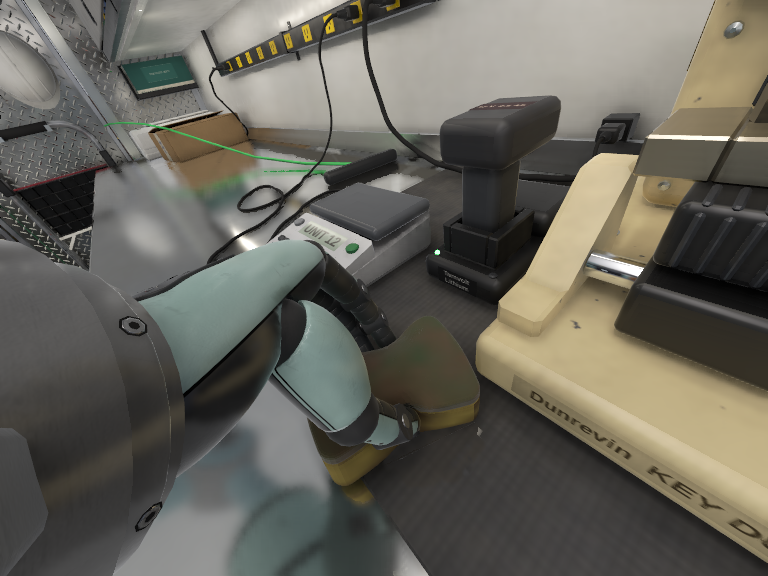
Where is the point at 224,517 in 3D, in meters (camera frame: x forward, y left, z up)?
(0.154, 0.086, -0.124)

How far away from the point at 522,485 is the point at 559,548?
2.4 centimetres

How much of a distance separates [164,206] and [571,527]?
0.845 meters

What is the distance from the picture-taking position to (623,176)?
155 millimetres

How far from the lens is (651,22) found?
11.37 inches

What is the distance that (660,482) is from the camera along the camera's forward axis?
118 millimetres

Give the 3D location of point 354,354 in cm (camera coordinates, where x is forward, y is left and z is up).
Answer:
(9.8, 1.0, -2.3)

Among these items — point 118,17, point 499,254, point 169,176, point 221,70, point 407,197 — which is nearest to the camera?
point 499,254

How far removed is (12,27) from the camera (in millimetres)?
1127

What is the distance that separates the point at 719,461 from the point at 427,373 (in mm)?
113

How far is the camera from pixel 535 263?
0.175 m

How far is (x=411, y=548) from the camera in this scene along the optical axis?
12.9cm

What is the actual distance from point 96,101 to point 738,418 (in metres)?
2.041

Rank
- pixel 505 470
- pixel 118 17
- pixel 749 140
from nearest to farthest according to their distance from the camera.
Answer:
pixel 749 140 → pixel 505 470 → pixel 118 17

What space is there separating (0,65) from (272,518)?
75.80 inches

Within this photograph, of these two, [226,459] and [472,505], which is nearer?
[472,505]

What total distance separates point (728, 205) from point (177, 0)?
42.07 inches

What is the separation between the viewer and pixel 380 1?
1.397ft

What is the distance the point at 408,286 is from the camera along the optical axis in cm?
27.3

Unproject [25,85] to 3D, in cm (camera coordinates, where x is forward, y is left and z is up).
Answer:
(112.9, 142.6, 80.6)

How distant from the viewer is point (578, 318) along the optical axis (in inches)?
6.36

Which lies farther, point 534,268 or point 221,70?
point 221,70

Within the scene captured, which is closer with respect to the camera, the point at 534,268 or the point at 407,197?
the point at 534,268
